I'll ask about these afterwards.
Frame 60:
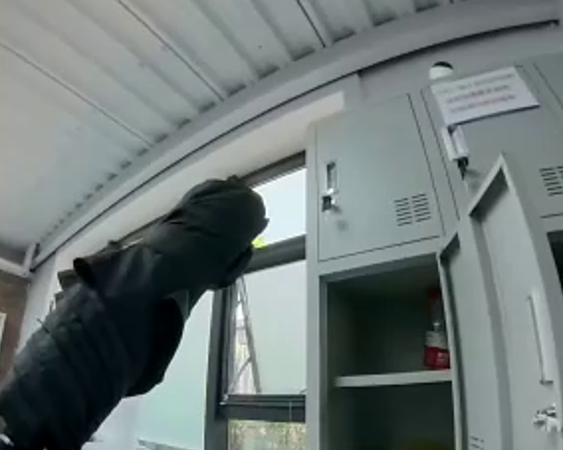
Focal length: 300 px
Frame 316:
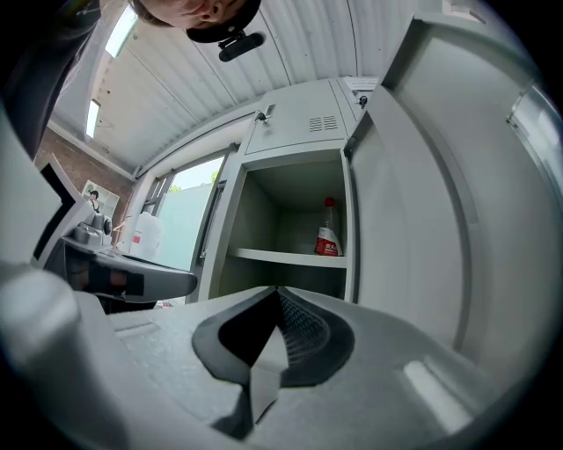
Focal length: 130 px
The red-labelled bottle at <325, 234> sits 0.407 m from the camera.
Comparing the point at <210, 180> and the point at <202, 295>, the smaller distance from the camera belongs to the point at <202, 295>.
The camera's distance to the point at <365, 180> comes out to 0.178 m.
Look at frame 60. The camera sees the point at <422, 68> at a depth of 1.422 m.
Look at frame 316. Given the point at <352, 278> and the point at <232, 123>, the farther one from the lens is the point at <232, 123>.
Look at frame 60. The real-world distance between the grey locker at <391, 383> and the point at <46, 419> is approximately 0.535 m.
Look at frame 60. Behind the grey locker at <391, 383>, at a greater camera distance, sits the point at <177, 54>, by 1.312 m.
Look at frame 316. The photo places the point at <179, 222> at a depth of 1.542 m.
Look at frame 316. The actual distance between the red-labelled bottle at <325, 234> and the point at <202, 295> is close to 0.368 m.
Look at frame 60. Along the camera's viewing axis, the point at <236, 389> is 1.464 m out.
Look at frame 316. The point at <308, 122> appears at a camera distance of 0.297 m.
